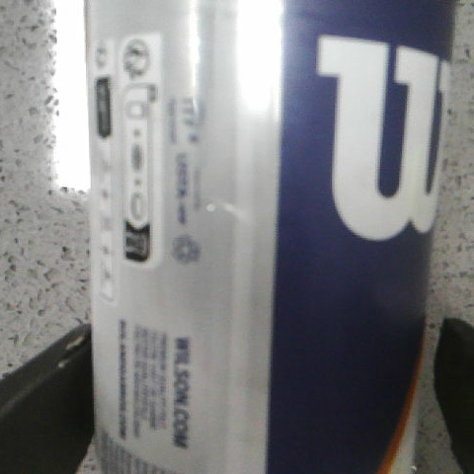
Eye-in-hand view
How far are the tips of the gripper jaws from the can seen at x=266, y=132?
Options: 1.7 inches | 2.6 inches | 4.2 inches
=> 2.6 inches
